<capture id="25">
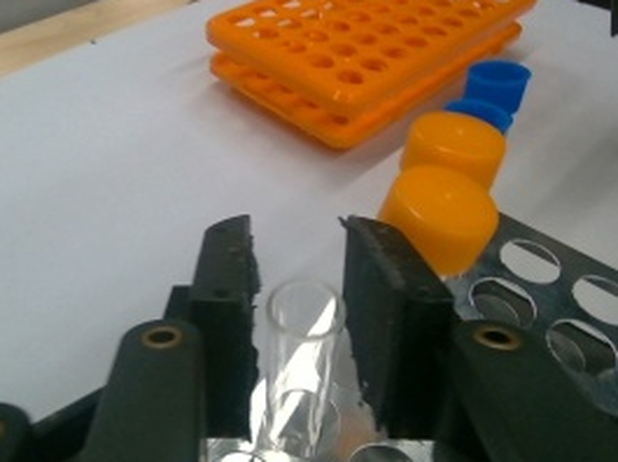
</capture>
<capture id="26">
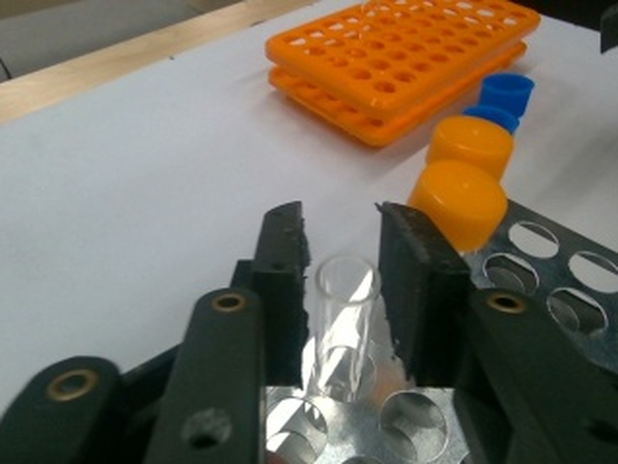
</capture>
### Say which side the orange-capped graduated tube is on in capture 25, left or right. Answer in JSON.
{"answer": "right"}

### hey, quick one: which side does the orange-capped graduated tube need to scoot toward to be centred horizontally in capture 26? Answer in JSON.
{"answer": "left"}

